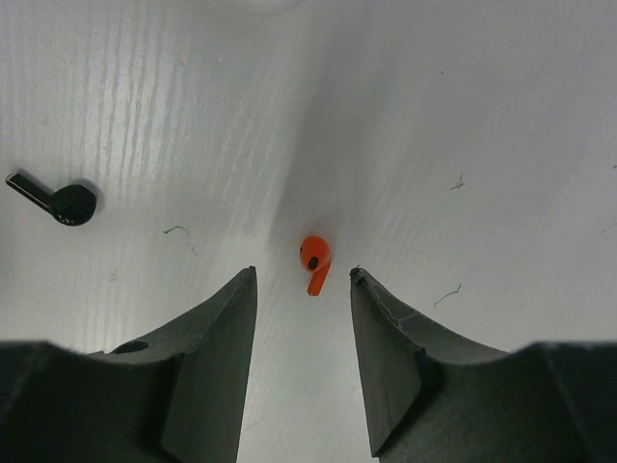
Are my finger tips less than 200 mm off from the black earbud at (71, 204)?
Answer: yes
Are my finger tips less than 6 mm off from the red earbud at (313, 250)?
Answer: no
